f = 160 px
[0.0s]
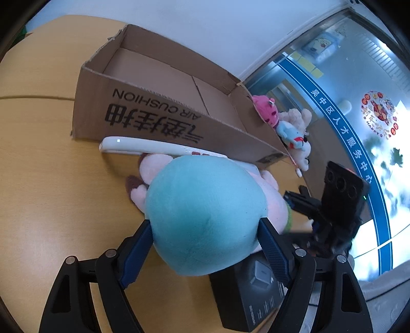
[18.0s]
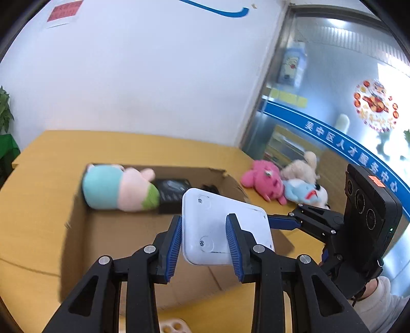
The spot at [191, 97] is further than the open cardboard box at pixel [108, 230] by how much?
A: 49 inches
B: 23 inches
B
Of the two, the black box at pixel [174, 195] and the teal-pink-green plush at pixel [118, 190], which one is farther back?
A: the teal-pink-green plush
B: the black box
B
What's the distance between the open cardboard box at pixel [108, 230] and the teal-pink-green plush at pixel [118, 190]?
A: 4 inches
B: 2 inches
A
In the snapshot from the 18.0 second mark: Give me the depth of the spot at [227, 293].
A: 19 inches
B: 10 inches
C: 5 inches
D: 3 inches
B
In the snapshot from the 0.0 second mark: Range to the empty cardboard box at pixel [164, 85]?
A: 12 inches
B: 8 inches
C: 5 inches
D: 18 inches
A
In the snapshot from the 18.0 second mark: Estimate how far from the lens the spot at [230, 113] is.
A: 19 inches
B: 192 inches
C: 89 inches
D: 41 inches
D
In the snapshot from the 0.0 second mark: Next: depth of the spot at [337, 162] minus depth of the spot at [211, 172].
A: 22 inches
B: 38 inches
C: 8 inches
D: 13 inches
A
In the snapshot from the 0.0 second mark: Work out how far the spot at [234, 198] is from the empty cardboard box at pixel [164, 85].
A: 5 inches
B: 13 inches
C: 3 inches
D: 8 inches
B
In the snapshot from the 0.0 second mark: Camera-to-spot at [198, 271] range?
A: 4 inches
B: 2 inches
A
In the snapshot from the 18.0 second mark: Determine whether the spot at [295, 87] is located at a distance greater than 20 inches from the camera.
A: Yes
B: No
A
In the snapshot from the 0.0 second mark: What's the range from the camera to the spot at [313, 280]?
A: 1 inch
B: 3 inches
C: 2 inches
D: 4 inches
C
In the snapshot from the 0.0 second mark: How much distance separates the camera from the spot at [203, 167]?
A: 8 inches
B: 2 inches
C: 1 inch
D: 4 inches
D
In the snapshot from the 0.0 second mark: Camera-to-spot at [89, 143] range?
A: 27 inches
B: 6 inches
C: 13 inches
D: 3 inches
B
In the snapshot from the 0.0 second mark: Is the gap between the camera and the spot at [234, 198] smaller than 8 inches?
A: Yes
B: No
A
